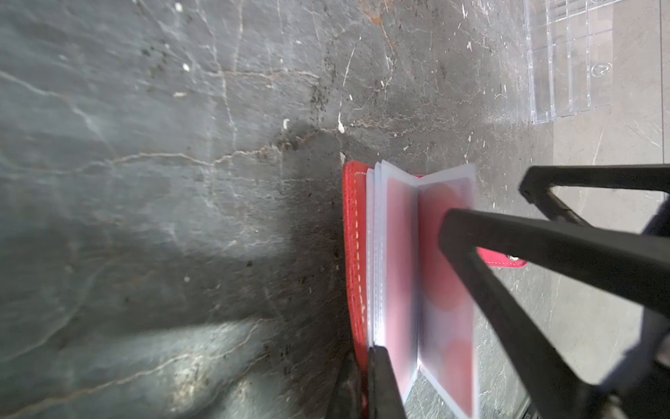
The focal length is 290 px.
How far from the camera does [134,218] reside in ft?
0.255

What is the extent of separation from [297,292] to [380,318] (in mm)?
32

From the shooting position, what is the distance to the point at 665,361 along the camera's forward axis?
5.6cm

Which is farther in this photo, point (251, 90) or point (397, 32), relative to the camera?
point (397, 32)

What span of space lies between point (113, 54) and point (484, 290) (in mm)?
120

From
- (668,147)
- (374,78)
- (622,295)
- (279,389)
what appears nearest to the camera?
(622,295)

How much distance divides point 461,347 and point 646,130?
725mm

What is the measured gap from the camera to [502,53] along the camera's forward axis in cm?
30.2

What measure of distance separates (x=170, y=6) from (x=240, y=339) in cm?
9.1

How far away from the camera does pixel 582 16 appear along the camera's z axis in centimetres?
38.0

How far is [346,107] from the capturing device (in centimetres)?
12.9

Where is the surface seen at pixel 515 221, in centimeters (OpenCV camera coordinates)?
(5.5, 0.3, 8.3)

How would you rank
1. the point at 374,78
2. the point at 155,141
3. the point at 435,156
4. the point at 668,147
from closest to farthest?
the point at 155,141 < the point at 374,78 < the point at 435,156 < the point at 668,147

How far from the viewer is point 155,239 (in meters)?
0.081

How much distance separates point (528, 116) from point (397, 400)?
0.458m

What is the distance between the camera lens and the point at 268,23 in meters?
0.102

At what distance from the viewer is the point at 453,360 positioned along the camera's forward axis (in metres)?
0.123

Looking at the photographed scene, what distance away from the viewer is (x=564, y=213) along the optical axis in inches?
5.75

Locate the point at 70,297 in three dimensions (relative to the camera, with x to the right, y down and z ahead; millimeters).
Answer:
(-56, 18, 70)

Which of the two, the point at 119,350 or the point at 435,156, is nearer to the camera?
the point at 119,350

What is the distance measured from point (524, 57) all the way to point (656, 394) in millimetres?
439

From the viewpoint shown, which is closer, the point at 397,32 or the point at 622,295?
the point at 622,295

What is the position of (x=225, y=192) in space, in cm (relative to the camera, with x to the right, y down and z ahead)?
(-3.2, -0.5, 9.3)
